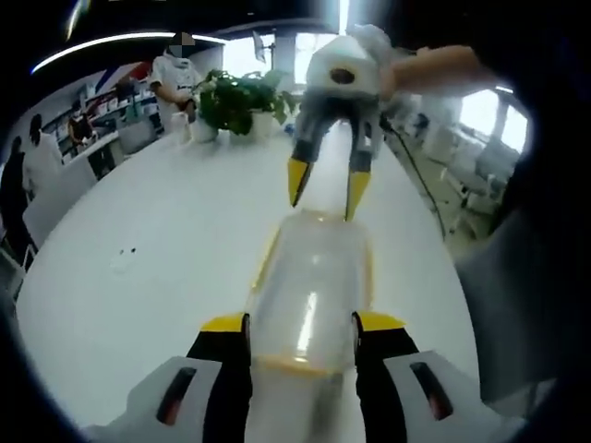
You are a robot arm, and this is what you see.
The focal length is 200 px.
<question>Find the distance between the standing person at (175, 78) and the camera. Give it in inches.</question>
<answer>33.1 inches</answer>
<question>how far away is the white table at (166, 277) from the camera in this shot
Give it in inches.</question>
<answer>9.2 inches</answer>
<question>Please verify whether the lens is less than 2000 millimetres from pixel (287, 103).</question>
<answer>Yes</answer>
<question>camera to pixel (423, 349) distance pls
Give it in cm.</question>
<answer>17.3 centimetres</answer>
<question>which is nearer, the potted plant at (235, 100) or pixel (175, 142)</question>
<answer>The potted plant at (235, 100)</answer>
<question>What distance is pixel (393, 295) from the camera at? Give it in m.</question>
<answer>0.237 metres</answer>
